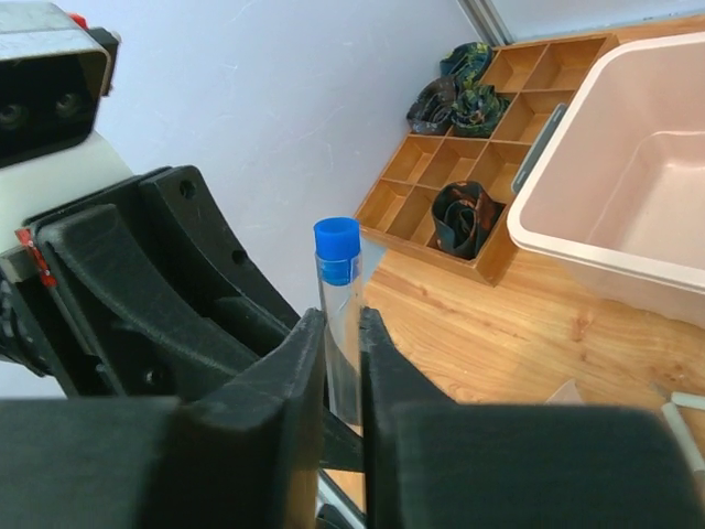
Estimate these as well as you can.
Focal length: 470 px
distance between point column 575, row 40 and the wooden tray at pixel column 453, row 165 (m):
0.226
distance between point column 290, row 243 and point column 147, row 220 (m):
0.514
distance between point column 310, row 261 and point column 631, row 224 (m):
0.425
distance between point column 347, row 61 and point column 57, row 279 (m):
0.602
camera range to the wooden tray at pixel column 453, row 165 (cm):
70.1
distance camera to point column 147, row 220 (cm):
17.3
